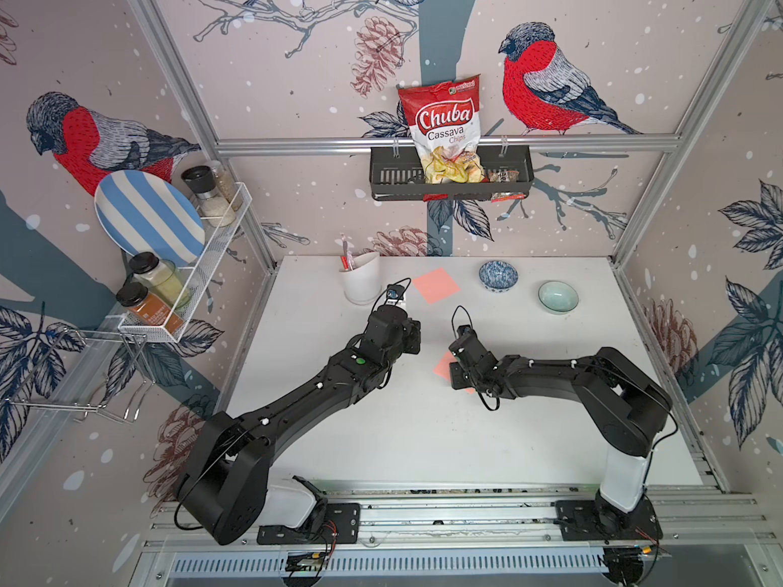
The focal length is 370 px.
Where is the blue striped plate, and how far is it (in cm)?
(165, 225), 75.2 cm
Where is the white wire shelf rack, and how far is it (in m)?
(165, 313), 0.645 m
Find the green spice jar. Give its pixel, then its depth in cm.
(160, 278), 65.6 cm
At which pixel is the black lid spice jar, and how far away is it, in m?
(218, 211), 0.849 m
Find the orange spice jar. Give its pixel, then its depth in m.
(153, 310), 0.634 m
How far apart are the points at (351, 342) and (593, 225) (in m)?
0.94
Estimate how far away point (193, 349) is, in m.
0.90
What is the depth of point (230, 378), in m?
1.03
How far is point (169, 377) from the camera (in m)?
0.81
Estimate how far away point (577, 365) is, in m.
0.56
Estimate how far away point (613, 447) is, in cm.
52.1
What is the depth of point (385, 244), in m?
1.24
